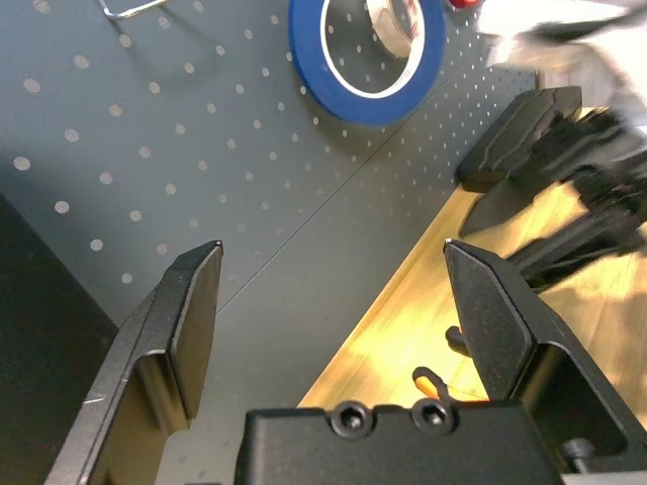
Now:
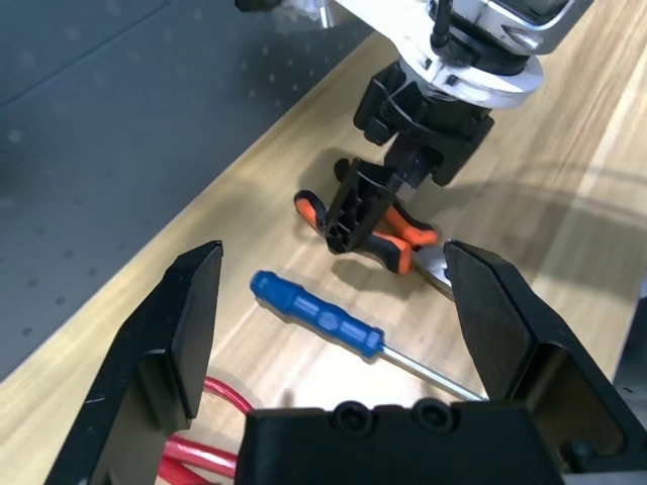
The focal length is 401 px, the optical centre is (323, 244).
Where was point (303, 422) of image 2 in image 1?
on the gripper
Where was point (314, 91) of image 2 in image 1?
[406, 266]
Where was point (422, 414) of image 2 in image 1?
on the gripper
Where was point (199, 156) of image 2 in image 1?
[316, 344]
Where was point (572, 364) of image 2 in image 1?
on the gripper
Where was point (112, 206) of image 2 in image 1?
[251, 402]
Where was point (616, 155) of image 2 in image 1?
out of view
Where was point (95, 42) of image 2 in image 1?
[245, 279]
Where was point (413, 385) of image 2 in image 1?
out of view
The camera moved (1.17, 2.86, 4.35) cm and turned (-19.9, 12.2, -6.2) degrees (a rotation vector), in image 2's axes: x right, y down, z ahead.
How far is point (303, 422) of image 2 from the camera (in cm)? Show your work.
Match in image 1: it moves with the camera, so can't triangulate
Depth ≈ 6.1 cm
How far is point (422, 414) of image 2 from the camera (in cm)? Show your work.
Match in image 1: it moves with the camera, so can't triangulate
Depth ≈ 6.2 cm
